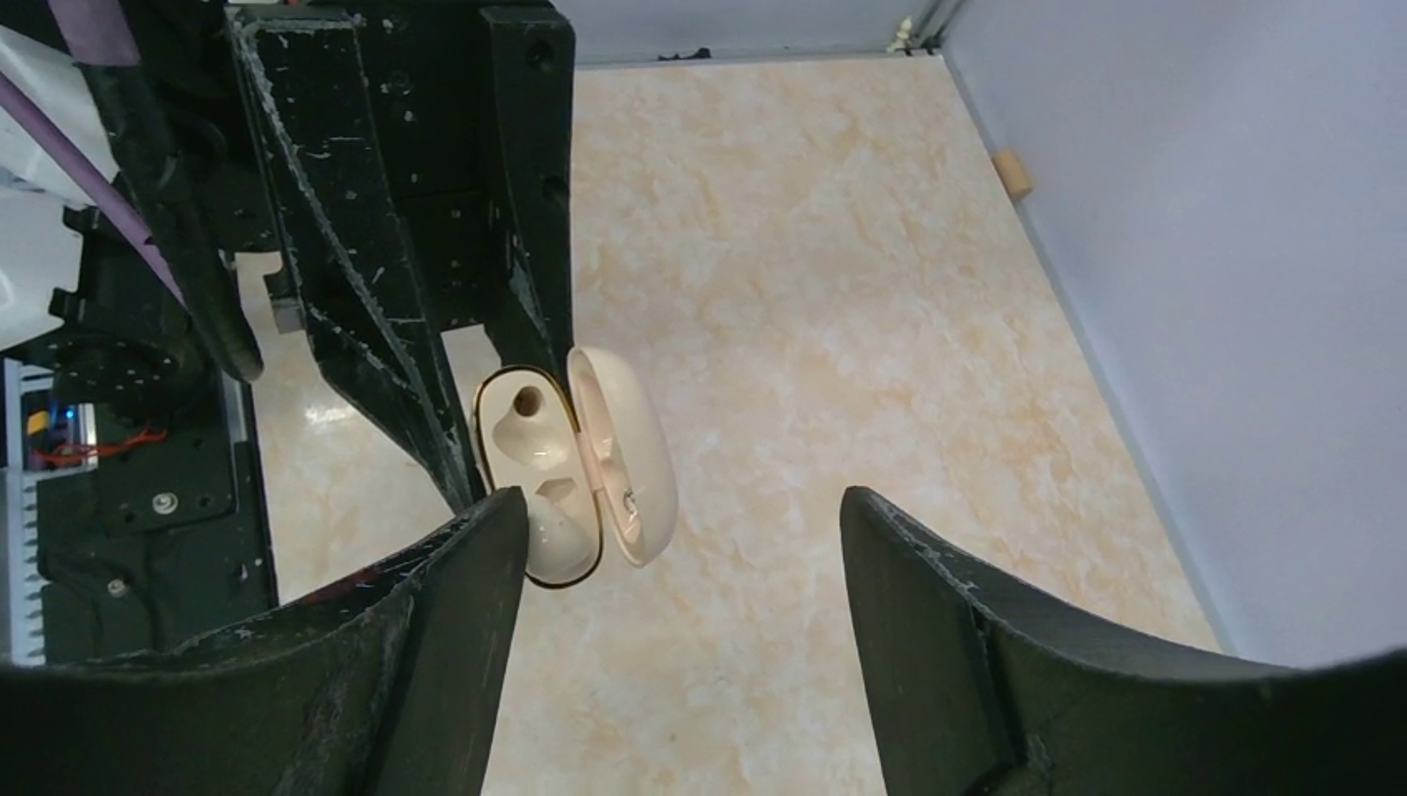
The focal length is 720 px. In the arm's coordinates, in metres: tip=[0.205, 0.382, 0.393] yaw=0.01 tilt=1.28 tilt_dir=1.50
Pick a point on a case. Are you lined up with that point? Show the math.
Case: at (550, 481)
Where the gripper would land, going straight down: (667, 518)
Error right in the picture ≈ -0.026 m
Error up in the picture ≈ 0.009 m
Picture right, in the arm's axes = (cos(yaw), sin(yaw)) = (cos(0.01), sin(0.01)) = (1.000, 0.010)
Picture up, in the arm's axes = (-sin(yaw), cos(yaw)) = (-0.010, 1.000)
Move = error right * picture right + error up * picture up = -0.026 * (1.000, 0.010) + 0.009 * (-0.010, 1.000) = (-0.026, 0.009) m
New position = tip + move = (0.205, 0.382) + (-0.026, 0.009) = (0.179, 0.391) m
Distance to move = sqrt((-0.026)^2 + 0.009^2) = 0.028 m
Lined up (within 0.02 m)? 0.028 >= 0.02, so no
